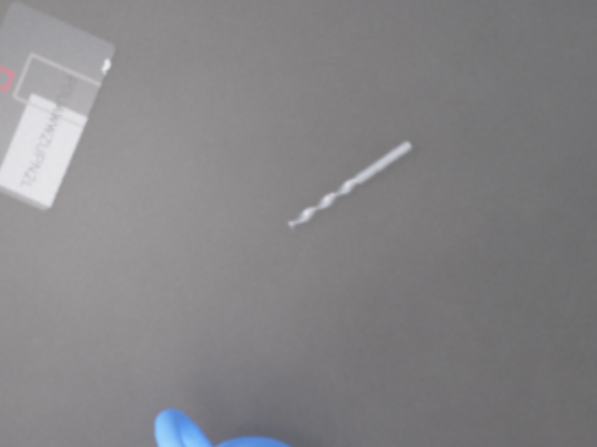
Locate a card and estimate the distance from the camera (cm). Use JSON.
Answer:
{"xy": [30, 106], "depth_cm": 32.0}

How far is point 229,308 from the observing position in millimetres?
330

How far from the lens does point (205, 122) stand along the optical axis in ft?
1.080

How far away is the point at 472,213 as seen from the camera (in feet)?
1.124

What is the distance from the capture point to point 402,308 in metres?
0.339

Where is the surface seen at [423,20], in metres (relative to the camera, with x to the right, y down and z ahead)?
(0.059, -0.096, 0.340)

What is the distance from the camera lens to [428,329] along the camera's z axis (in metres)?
0.340

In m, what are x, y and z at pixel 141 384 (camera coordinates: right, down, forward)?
(-0.077, 0.079, 0.325)

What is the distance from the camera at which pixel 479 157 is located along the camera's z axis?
1.126 feet

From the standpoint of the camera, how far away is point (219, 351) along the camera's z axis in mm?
330

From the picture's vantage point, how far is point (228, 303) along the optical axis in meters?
0.330
